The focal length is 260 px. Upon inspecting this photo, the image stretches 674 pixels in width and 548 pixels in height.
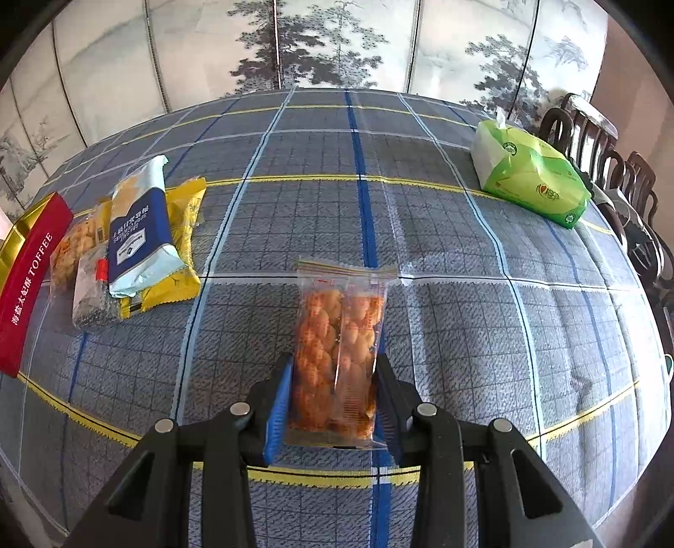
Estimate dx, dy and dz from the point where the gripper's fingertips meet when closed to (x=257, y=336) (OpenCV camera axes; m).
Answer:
(-0.041, -0.013, 0.004)

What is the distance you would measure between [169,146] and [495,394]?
446 mm

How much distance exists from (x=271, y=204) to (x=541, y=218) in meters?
0.272

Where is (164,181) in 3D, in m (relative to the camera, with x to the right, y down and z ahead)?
(-0.181, -0.120, 0.219)

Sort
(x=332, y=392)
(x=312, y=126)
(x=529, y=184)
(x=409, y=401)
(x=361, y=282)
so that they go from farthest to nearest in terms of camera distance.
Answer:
(x=312, y=126) > (x=529, y=184) > (x=361, y=282) > (x=332, y=392) > (x=409, y=401)

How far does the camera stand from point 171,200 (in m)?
0.157

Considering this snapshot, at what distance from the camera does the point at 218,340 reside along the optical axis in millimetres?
131

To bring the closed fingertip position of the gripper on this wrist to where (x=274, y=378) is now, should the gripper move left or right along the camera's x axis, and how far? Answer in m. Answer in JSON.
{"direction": "left", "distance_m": 0.023}

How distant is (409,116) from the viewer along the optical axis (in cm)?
31.3

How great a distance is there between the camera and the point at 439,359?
0.127m

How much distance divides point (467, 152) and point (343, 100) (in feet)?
0.736

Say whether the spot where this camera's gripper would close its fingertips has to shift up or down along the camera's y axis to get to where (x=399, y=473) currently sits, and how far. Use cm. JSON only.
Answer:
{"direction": "down", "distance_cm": 4.7}

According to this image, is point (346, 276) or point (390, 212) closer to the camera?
point (346, 276)

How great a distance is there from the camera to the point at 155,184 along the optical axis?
0.149m

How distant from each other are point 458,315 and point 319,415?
0.315ft

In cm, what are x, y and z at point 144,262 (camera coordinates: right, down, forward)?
(-11.4, -1.8, 12.7)

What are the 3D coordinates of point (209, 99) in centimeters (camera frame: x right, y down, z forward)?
(-47.3, -74.0, 71.0)

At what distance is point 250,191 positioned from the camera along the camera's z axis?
0.656ft

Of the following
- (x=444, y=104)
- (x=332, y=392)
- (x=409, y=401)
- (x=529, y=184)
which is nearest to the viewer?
(x=409, y=401)

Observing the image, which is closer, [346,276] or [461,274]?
[346,276]

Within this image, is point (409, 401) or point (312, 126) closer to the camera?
point (409, 401)

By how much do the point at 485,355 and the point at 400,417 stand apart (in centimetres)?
8.3

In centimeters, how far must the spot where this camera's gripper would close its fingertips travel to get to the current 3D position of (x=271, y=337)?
3.6

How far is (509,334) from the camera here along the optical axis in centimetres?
13.2

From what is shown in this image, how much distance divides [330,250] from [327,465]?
0.409 feet

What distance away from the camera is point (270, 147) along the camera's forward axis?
9.56 inches

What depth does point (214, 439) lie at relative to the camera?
0.060m
